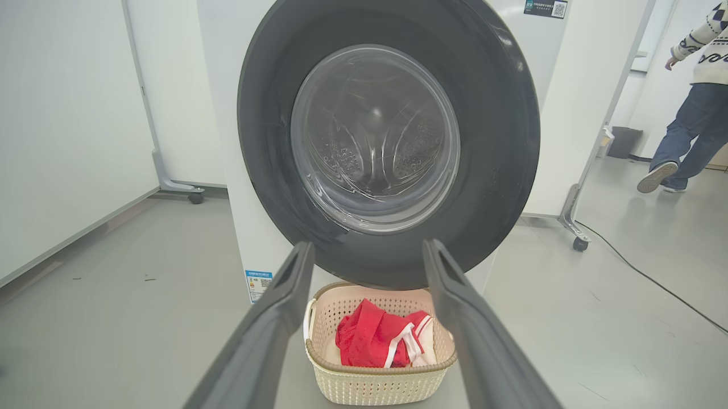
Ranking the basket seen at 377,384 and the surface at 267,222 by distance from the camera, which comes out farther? The surface at 267,222, by depth.
